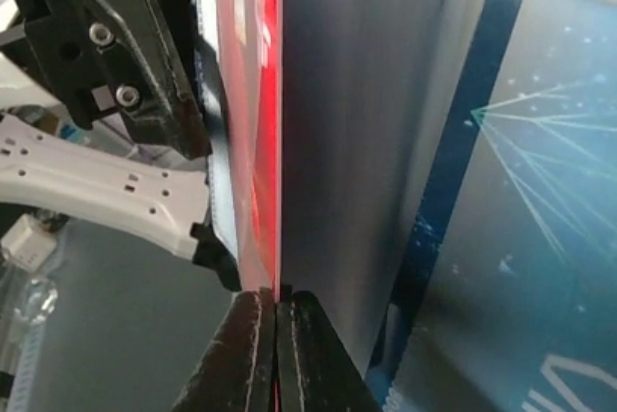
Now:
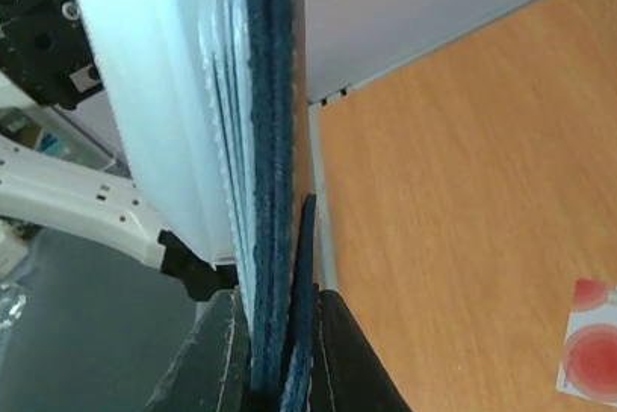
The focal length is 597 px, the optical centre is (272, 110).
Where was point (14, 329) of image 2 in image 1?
[47, 324]
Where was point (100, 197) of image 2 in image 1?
[129, 188]
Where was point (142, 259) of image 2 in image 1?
[173, 251]
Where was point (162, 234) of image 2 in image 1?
[195, 226]
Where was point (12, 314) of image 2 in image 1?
[45, 309]
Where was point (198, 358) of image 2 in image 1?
on the gripper
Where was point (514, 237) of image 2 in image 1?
hidden
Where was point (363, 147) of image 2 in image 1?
hidden
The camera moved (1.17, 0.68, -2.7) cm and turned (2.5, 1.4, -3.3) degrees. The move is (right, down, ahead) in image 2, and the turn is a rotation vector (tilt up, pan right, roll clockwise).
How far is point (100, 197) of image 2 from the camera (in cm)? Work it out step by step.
Match in image 1: (129, 188)
Lens distortion: small
Corrected for the turn = (129, 188) rotated by (-2.5, -1.4, 3.3) degrees = (107, 206)
Disparity in y = 206 - 197 = 9 px, too small to triangulate
Depth ≈ 51.2 cm
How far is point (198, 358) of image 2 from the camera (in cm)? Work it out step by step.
Match in image 1: it moves with the camera, so can't triangulate
Depth ≈ 6.9 cm
